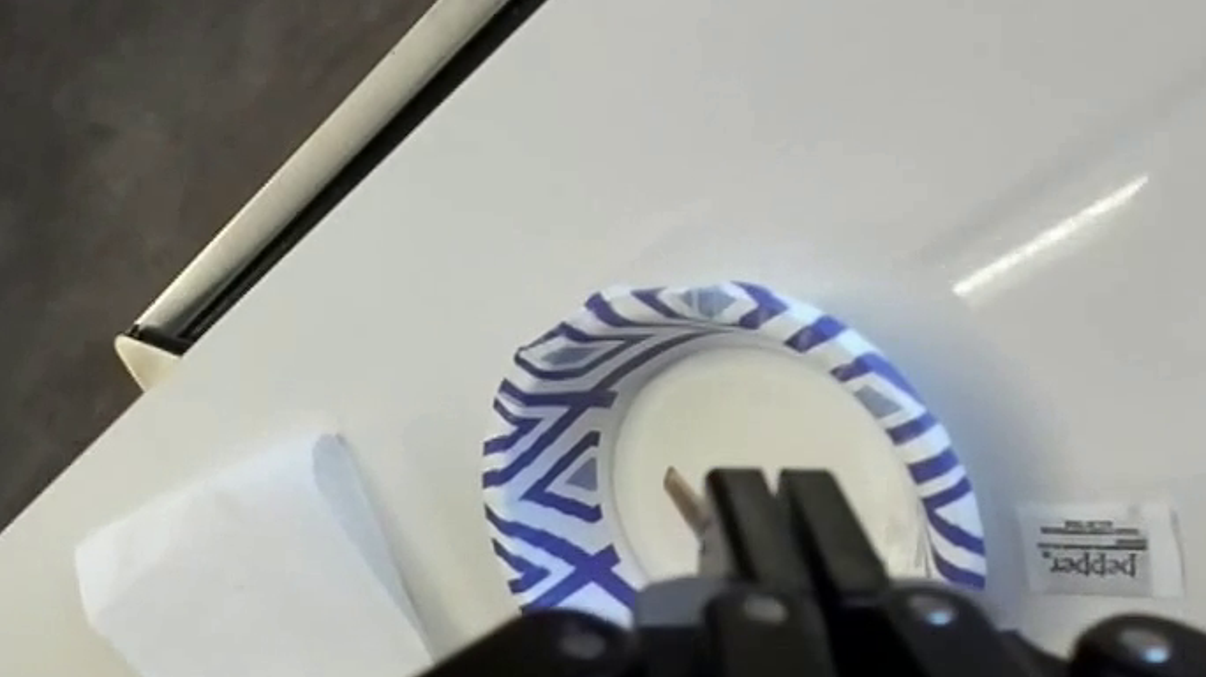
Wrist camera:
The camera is 333 mm above the table.
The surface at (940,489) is 35 mm above the table.
